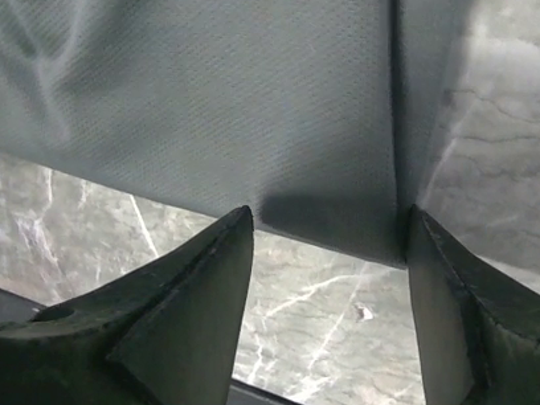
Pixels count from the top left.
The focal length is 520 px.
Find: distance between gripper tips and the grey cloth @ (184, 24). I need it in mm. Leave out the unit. 67
